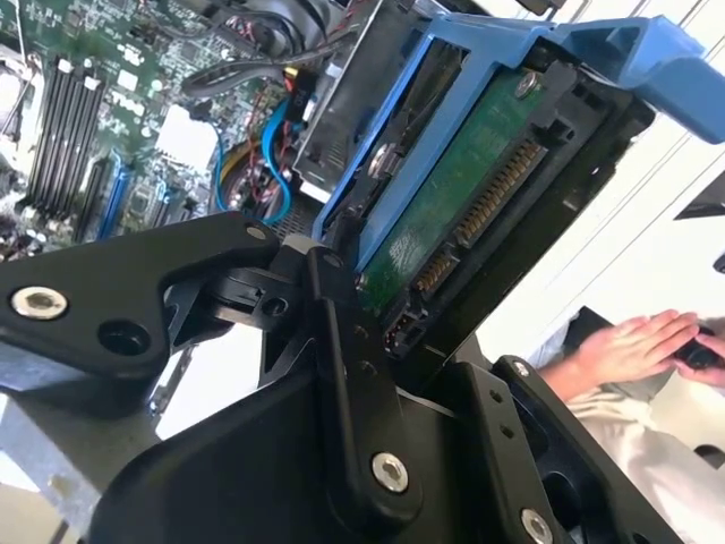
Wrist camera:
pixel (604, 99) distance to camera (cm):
8.1
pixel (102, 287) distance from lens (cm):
7.2
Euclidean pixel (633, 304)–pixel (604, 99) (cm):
66.9
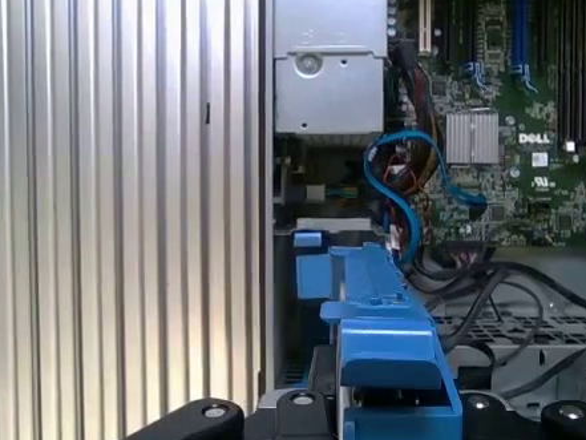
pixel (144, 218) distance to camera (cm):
47.4
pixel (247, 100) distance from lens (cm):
46.6
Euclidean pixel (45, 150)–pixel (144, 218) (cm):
10.4
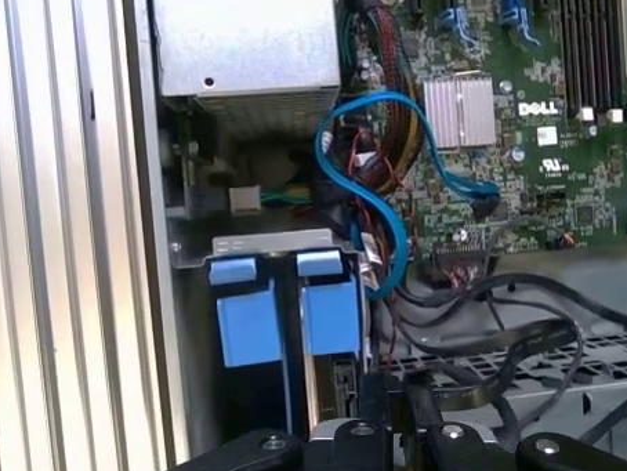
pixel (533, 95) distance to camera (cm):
34.1
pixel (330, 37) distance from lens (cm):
19.2
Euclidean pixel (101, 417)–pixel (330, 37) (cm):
28.1
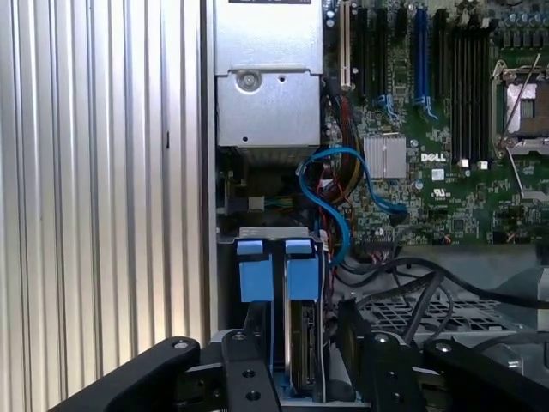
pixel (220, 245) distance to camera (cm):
21.7
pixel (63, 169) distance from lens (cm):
35.7
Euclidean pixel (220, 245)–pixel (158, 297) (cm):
18.8
